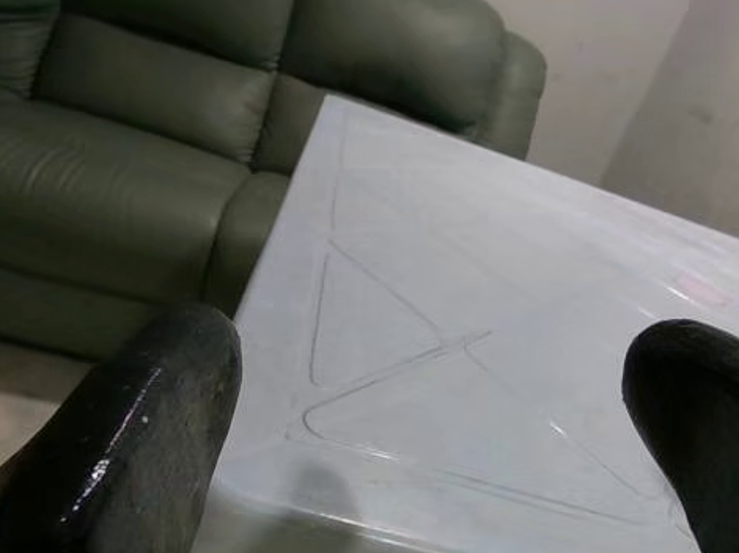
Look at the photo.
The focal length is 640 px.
What's the distance from my viewpoint to the surface at [492, 472]? Tell me briefly.

Roughly 22.1 cm from the viewpoint.

Compared with the surface at [419, 267], is the surface at [315, 470] closer to the camera?

yes

Tell me whether the surface at [538, 179] is closer to the camera than the surface at [349, 316].

no

Using depth, how far is the surface at [492, 472] from the surface at [58, 172]? Tell me briefly.

About 101.9 cm, straight-line.

Which one's further back, the surface at [439, 341] or the surface at [58, 172]? Answer in a sentence.

I'd go with the surface at [58, 172].

